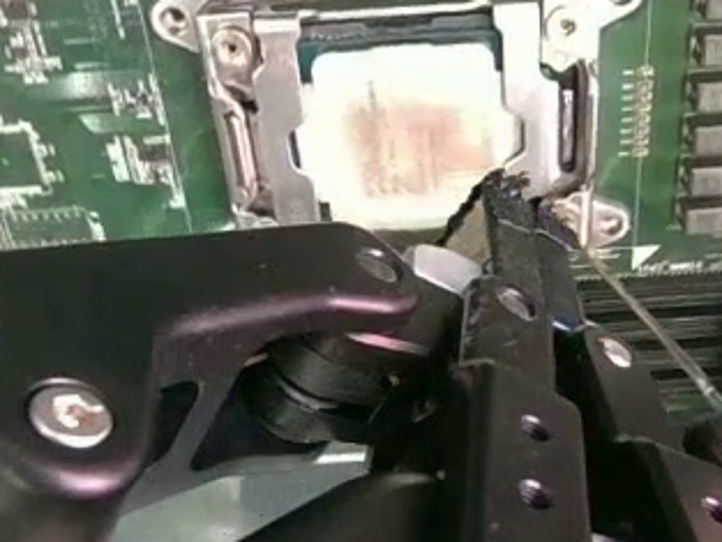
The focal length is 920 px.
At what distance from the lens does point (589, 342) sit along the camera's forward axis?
12.4 cm

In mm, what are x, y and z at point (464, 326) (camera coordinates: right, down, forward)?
(13, 7, 115)

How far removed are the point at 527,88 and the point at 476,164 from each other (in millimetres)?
21

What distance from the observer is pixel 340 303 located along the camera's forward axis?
4.11 inches

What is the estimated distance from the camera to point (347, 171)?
205 millimetres

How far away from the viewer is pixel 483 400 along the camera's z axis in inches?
3.62

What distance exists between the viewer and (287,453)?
0.352 ft

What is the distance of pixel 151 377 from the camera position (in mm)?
79

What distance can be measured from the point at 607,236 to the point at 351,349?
0.412 feet

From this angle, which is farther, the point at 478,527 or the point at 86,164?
the point at 86,164

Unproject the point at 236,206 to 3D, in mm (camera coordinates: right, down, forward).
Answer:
(-28, -15, 214)

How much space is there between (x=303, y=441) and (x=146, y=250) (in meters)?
0.03

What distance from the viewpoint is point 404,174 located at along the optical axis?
0.20 metres

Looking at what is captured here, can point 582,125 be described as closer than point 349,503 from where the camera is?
No

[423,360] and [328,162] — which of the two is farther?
[328,162]

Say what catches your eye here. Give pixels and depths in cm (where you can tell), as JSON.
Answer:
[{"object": "cpu cover", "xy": [545, 40], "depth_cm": 19.1}, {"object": "thin wire locking lever", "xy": [647, 317]}]

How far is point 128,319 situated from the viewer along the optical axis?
84 millimetres

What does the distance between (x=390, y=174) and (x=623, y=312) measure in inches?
2.83
